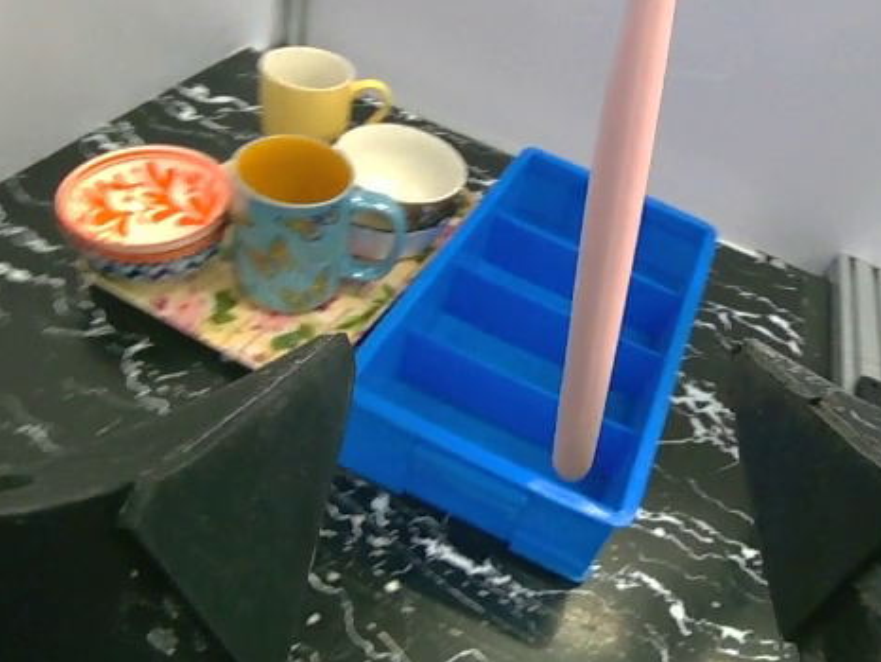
Q: How far is the butterfly mug from where the fingertips are? Tell me briefly.
A: The Euclidean distance from the gripper fingertips to the butterfly mug is 17.1 inches.
